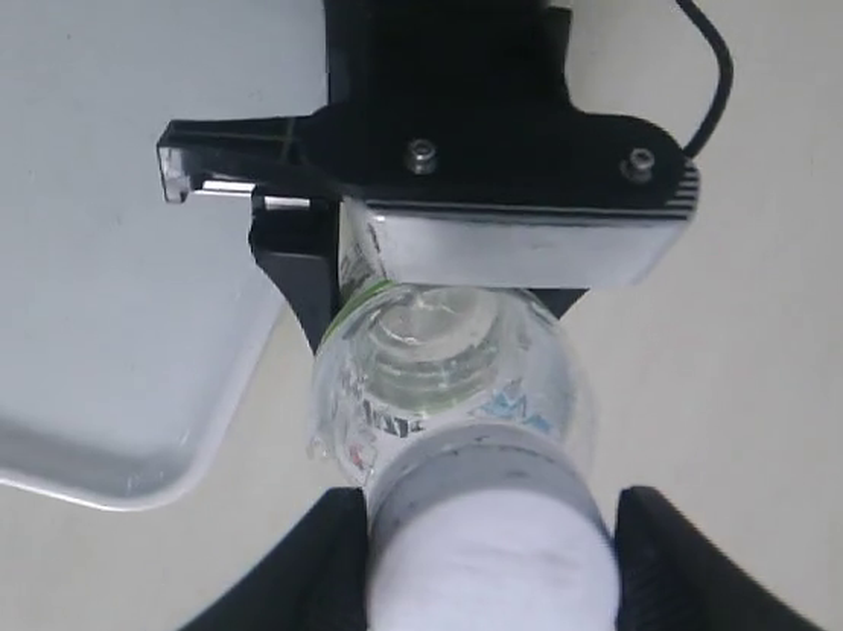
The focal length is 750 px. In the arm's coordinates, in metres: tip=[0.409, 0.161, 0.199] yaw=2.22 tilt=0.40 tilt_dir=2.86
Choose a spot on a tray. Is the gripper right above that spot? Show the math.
Tray: at (140, 310)
Spot straight below the gripper: (315, 351)
Gap right in the picture ≈ -0.069 m
Gap up in the picture ≈ 0.018 m
Picture right, in the arm's axes = (cos(yaw), sin(yaw)) = (cos(2.22), sin(2.22)) = (-0.605, 0.797)
Picture up, in the arm's axes = (-sin(yaw), cos(yaw)) = (-0.797, -0.605)
Move = gap right * picture right + gap up * picture up = -0.069 * (-0.605, 0.797) + 0.018 * (-0.797, -0.605) = (0.027, -0.066) m
New position = tip + move = (0.409, 0.161) + (0.027, -0.066) = (0.436, 0.095) m
Length of the move = sqrt(0.027^2 + (-0.066)^2) = 0.071 m
Lined up (within 0.02 m)? 0.071 >= 0.02, so no
